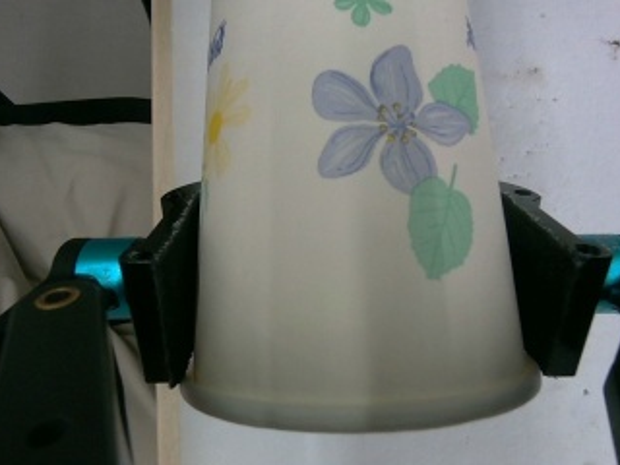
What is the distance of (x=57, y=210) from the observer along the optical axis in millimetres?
391

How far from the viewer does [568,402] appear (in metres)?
0.196

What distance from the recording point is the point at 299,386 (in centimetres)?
6.8

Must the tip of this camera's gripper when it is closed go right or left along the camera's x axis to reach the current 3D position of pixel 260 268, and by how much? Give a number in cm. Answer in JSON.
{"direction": "left", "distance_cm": 1.8}

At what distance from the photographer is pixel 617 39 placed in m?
0.237

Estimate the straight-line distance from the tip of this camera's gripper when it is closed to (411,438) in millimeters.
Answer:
130

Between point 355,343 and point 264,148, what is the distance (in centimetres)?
3.8

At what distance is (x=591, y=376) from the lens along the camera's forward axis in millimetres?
198

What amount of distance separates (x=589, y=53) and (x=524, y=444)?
213 mm

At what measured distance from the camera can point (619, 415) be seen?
0.237 feet

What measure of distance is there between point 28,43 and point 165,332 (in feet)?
4.031

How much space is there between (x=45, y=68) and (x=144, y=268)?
116.0 cm

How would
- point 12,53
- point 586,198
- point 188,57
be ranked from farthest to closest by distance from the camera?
point 12,53 → point 188,57 → point 586,198

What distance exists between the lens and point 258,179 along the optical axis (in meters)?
0.078

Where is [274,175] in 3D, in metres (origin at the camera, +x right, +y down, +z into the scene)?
(-0.006, -0.010, 0.077)

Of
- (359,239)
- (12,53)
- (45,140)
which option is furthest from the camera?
(12,53)

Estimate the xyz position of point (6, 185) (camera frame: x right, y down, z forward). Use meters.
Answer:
(-0.290, -0.045, 0.399)

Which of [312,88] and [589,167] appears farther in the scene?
[589,167]

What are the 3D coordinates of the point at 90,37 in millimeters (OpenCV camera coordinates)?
(-526, -466, 1000)

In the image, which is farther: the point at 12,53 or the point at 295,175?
the point at 12,53

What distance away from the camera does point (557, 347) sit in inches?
3.19

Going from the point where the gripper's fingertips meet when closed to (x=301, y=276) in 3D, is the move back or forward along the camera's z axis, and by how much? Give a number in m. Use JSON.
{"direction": "back", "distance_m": 0.040}

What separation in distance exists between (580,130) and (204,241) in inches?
8.90

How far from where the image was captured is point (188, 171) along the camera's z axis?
0.236 metres

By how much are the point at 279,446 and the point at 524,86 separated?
0.231m

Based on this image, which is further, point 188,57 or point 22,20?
point 22,20

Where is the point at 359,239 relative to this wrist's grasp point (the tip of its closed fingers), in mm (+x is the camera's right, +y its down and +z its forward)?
(-1, -7, -40)
